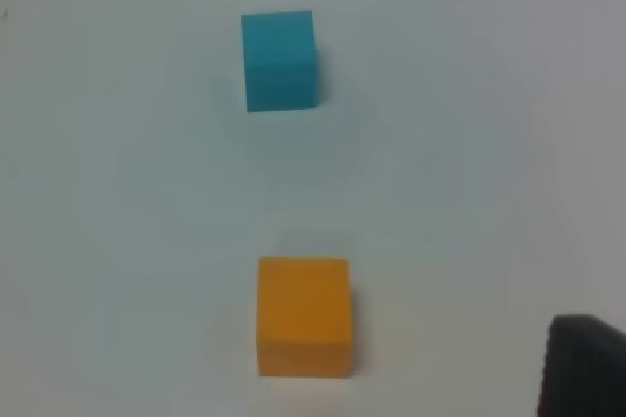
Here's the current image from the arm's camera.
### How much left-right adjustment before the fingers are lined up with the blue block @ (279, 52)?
1.9 in to the right or so.

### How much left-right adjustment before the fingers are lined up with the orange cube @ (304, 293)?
1.8 in to the right or so.

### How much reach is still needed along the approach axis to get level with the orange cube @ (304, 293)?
8.0 in more.

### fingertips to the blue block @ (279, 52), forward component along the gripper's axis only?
About 13.2 in, forward only.

